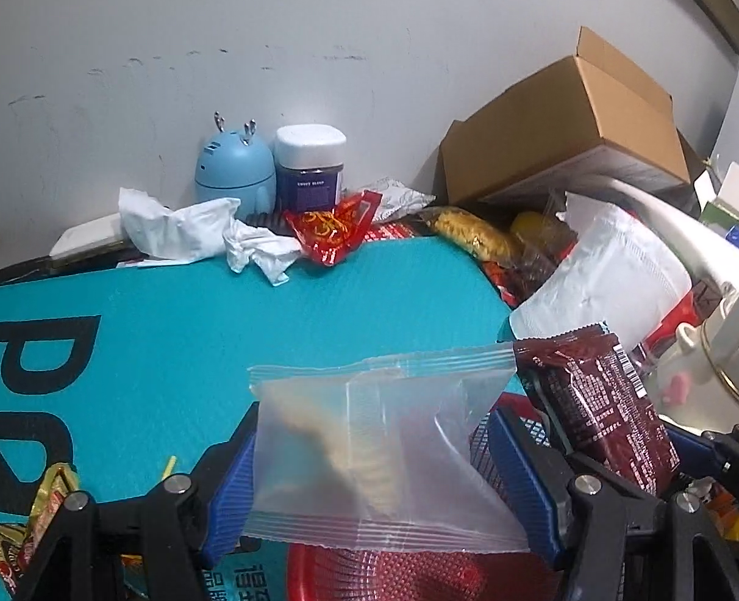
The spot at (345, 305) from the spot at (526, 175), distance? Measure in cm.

22.1 centimetres

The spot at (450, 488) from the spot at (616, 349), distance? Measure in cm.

10.6 centimetres

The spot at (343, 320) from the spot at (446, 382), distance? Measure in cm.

20.5 centimetres

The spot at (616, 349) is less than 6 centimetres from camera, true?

no

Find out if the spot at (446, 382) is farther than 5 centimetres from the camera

yes

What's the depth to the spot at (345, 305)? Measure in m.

0.308 metres

